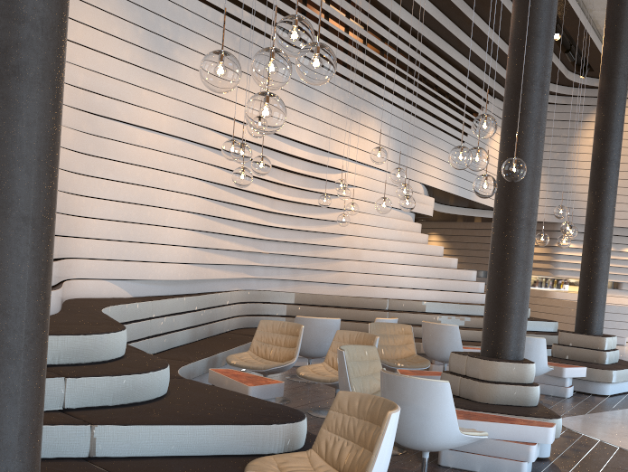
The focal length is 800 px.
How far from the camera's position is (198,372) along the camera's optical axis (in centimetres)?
760

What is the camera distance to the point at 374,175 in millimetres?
12322

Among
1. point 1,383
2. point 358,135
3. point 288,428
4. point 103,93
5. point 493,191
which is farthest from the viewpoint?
point 358,135

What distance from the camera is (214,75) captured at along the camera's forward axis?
127 inches

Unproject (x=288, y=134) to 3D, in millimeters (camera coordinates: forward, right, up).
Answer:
(10004, -307, 1245)

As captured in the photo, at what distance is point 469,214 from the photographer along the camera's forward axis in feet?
61.1

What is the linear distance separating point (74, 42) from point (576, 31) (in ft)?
34.7

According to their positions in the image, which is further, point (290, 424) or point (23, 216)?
point (290, 424)

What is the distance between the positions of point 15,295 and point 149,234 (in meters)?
5.88

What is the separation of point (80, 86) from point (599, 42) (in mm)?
11825

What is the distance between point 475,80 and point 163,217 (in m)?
9.91

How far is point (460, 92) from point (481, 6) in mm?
2548

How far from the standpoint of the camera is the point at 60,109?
2168 mm

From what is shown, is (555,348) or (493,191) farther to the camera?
(555,348)

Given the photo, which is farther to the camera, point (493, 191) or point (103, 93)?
point (103, 93)

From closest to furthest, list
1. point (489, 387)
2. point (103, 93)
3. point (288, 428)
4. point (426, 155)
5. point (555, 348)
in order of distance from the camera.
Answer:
point (288, 428)
point (489, 387)
point (103, 93)
point (555, 348)
point (426, 155)

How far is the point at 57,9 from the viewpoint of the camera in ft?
6.93

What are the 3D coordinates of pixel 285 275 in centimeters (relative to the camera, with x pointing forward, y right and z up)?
(1146, -40, -57)

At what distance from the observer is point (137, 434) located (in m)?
3.90

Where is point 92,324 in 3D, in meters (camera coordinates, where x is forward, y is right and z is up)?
(5.02, -1.38, -0.55)

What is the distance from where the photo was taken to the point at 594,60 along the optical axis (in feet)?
54.2

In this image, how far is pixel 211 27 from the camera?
28.1 ft

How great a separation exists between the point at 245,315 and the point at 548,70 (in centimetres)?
575
